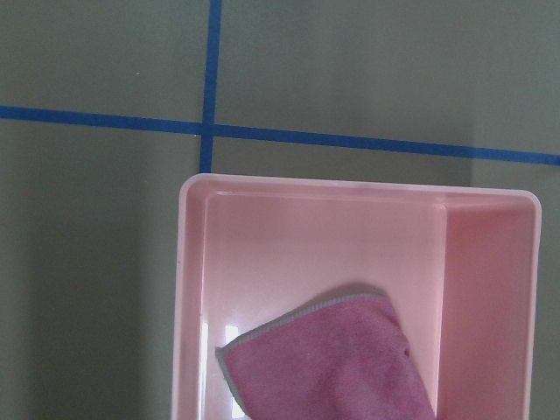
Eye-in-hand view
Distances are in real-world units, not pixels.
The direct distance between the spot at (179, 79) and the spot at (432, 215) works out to 257 mm.
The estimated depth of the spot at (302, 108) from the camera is 359 mm.
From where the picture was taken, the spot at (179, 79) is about 344 mm away.
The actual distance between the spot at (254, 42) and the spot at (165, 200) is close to 157 mm.
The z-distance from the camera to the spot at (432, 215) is 376 mm.
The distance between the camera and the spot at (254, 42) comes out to 351 mm.
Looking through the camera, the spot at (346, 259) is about 366 mm away.
